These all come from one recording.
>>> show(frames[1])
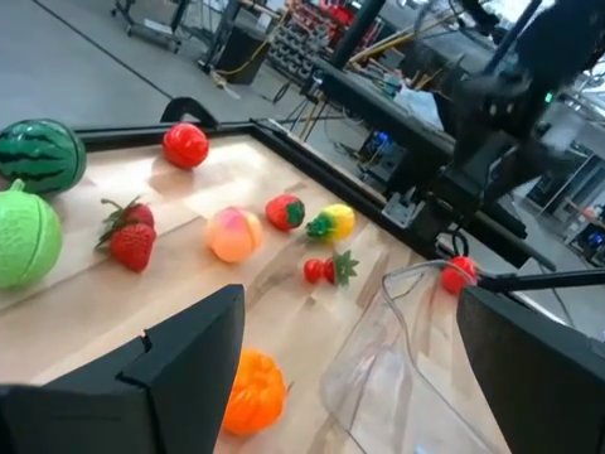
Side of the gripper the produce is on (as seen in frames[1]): left
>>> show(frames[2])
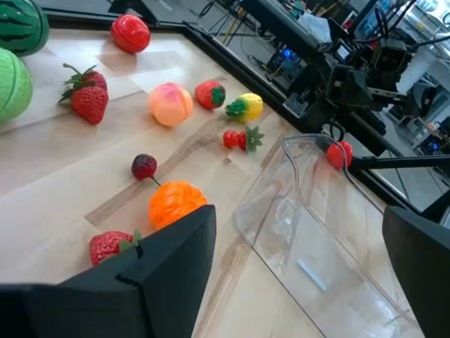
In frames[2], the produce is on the left.
